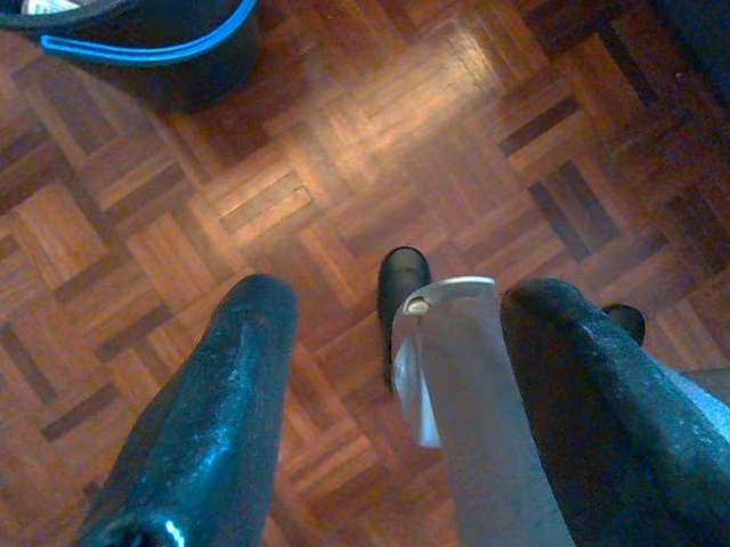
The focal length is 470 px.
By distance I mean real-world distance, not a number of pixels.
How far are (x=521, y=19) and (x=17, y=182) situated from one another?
0.75m

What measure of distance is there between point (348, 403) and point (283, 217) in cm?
27.8

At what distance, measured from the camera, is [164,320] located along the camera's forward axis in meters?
0.65

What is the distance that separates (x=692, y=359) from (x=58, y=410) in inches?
35.52

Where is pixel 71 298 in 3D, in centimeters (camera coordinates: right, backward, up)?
(-42.3, -65.8, -3.3)

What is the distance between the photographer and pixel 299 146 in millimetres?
646

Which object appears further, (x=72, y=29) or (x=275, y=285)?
(x=72, y=29)

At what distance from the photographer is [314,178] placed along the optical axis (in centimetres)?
64.7

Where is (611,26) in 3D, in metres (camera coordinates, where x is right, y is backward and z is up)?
(0.338, -0.634, 0.344)

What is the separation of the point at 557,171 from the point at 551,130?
58mm

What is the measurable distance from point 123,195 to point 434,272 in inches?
17.83

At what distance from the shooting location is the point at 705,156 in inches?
24.97

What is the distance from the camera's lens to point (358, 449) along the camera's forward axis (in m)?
0.65

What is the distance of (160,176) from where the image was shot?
65.3 cm

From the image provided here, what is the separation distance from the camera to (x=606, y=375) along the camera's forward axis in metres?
0.07

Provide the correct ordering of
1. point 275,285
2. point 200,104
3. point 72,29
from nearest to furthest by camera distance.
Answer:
point 275,285
point 72,29
point 200,104

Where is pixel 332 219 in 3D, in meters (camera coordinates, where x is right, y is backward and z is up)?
(-0.049, -0.648, 0.078)

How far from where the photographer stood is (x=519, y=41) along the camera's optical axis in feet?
2.09

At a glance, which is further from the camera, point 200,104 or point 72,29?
point 200,104

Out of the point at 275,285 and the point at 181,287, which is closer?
the point at 275,285

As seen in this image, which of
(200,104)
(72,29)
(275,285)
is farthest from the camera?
(200,104)

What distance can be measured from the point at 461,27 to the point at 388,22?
0.10 m

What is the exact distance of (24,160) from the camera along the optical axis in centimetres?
65.8
